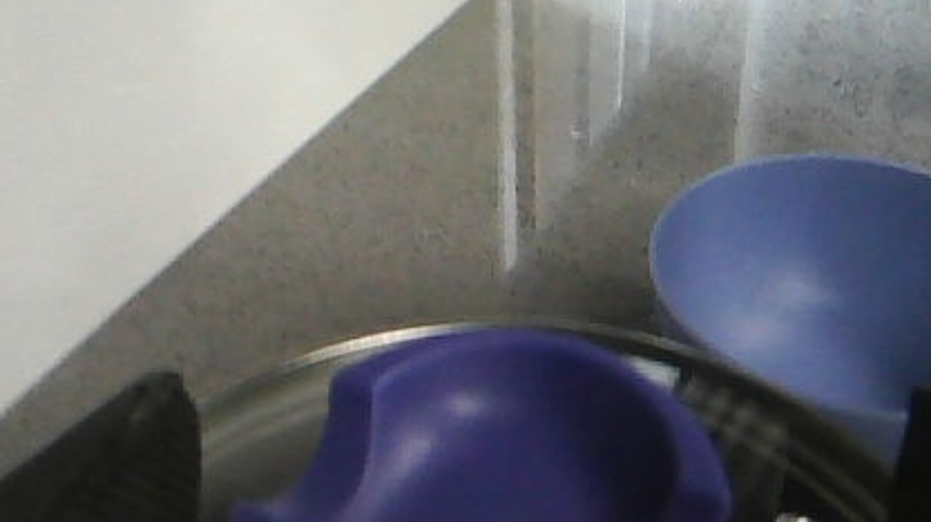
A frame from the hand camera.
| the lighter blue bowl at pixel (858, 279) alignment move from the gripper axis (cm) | right 12.9, down 13.9 |
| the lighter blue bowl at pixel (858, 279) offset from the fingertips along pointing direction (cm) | 30.6 |
